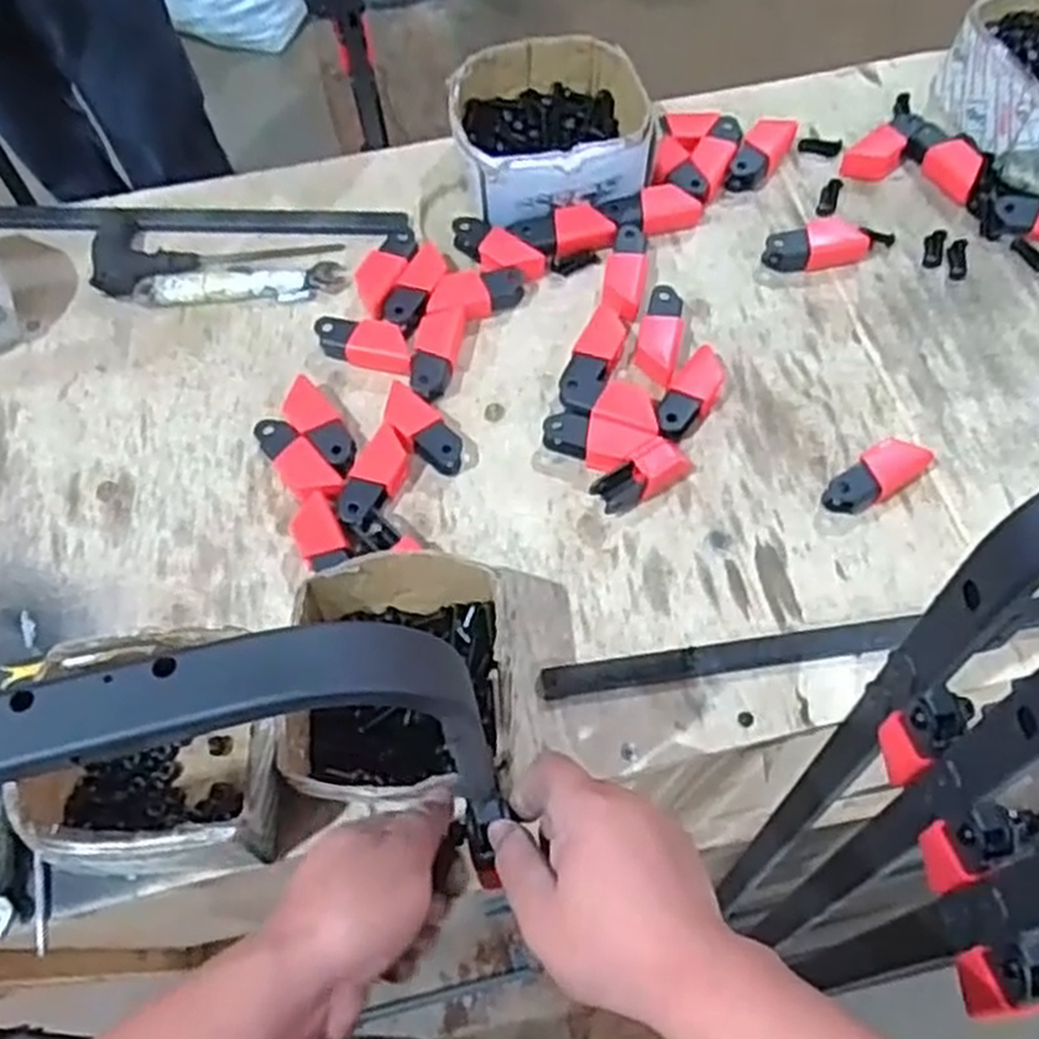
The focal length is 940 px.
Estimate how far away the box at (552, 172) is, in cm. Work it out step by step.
Edge pixels: (450, 127), (658, 127)
Physical size ~ 19.3 cm
Apparent size = 658 - 450 = 208 px
Depth = focal length * physical size / apparent size = 940 * 19.3 / 208 = 87.2 cm
